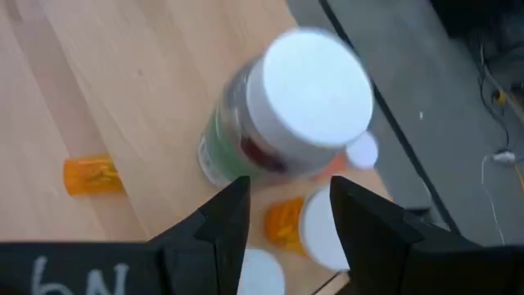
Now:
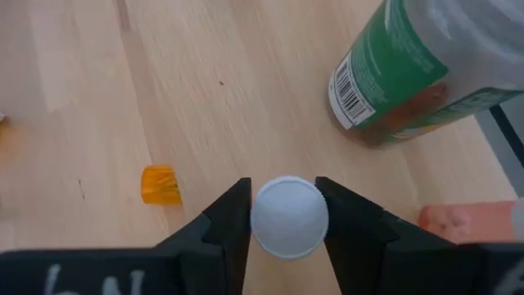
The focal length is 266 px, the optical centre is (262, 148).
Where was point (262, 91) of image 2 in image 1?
[177, 79]
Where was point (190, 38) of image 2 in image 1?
[107, 36]
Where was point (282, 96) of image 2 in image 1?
[194, 82]
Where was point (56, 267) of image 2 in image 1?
on the gripper
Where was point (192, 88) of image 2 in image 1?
[115, 78]
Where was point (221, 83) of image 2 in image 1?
[140, 73]
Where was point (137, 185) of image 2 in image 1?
[56, 180]
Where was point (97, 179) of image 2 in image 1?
[6, 179]
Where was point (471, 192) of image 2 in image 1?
hidden
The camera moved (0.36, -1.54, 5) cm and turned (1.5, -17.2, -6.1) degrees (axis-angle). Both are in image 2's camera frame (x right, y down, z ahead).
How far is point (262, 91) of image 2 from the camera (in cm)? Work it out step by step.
In image 1: (177, 79)
Lens distortion: small
Corrected for the turn = (177, 79) rotated by (-1.5, 17.2, 6.1) degrees = (267, 85)
Parallax in y = 85 - 91 = -6 px, too small to triangulate
Estimated depth ≈ 16.4 cm
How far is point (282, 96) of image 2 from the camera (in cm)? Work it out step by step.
In image 1: (194, 82)
Lens distortion: small
Corrected for the turn = (194, 82) rotated by (-1.5, 17.2, 6.1) degrees = (282, 89)
Parallax in y = 89 - 96 = -7 px, too small to triangulate
Estimated depth ≈ 16.5 cm
